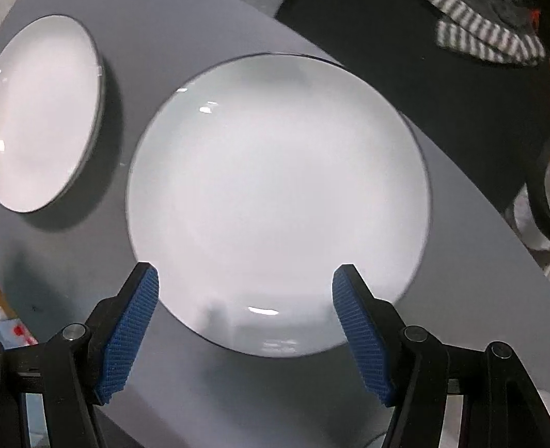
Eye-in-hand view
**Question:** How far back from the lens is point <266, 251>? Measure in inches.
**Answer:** Roughly 7.9 in.

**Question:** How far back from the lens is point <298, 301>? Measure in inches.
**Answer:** Roughly 7.7 in.

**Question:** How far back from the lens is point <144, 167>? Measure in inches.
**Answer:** Roughly 6.8 in.

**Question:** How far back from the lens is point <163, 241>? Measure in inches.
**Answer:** Roughly 7.6 in.

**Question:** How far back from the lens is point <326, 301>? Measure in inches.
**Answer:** Roughly 7.5 in.

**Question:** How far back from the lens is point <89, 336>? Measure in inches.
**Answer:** Roughly 2.8 in.

